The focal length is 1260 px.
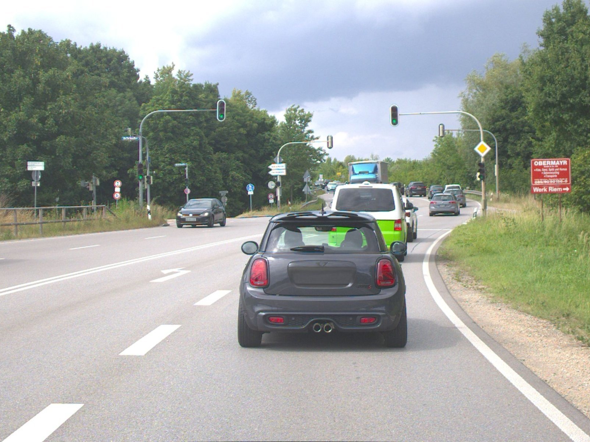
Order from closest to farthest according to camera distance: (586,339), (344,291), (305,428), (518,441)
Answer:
(518,441) → (305,428) → (344,291) → (586,339)

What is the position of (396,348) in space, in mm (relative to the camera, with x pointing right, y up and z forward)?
(1017, -1274, 12701)

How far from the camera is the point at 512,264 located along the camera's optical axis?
27.7 metres

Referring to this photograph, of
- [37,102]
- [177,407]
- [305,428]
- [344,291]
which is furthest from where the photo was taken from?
[37,102]

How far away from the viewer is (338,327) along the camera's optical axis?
12391mm

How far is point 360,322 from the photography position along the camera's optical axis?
1213cm

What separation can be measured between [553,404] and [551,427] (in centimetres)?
94

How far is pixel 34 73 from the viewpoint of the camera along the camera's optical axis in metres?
64.4

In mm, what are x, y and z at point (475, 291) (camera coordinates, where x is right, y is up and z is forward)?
(3072, -1188, 21485)

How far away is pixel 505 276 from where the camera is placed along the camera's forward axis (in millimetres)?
25054

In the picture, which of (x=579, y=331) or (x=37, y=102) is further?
(x=37, y=102)

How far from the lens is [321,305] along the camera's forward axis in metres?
12.2

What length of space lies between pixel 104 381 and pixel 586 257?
17529 millimetres

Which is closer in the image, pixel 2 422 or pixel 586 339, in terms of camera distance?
pixel 2 422

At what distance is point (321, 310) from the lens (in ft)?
40.0

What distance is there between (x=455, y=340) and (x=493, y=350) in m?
0.91

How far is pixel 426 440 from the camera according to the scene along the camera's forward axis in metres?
8.16

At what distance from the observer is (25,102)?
64989mm

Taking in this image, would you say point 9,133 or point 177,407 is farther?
point 9,133

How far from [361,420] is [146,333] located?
19.3 feet

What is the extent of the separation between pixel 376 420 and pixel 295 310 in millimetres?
3443

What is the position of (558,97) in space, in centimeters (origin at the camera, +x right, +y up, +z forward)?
(1184, 553, 5680)

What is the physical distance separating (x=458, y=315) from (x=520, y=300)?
101 inches
